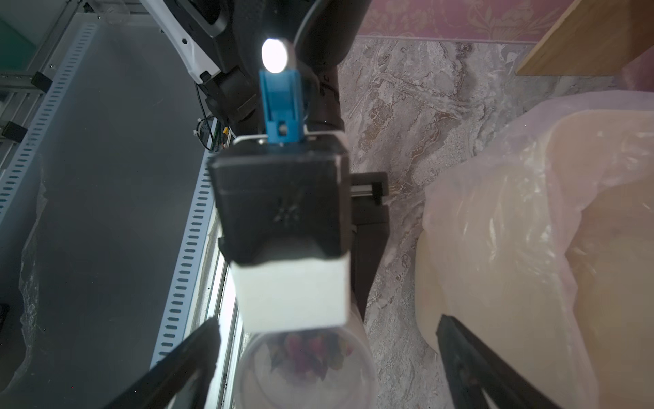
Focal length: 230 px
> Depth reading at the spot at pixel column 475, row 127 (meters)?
0.450 m
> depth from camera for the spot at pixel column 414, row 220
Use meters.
0.399 m
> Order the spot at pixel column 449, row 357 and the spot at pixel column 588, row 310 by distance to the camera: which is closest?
the spot at pixel column 449, row 357
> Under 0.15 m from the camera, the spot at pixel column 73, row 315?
no
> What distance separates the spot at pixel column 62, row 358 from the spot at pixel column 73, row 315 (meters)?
0.056 m
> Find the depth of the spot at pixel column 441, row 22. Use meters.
0.548 m
